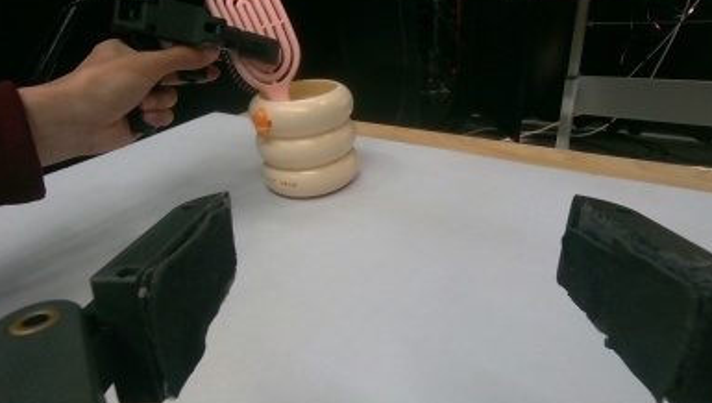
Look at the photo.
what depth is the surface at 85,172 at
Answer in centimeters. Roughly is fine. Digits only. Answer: 52
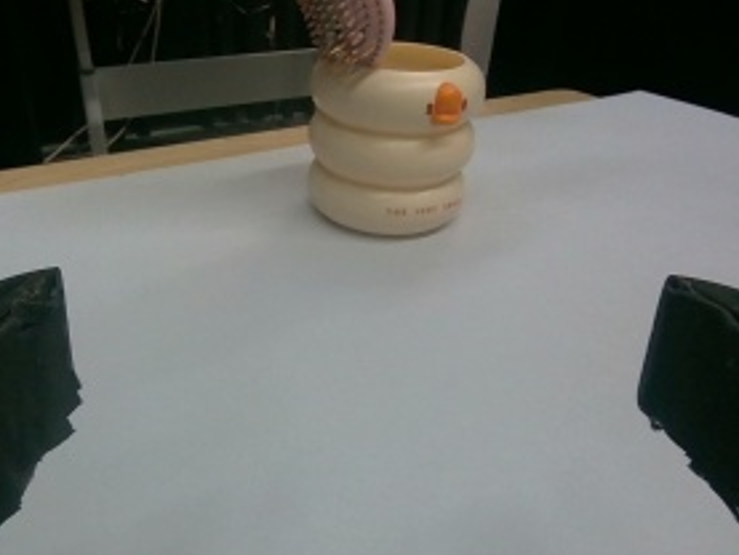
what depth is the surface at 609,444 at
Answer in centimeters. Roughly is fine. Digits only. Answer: 24
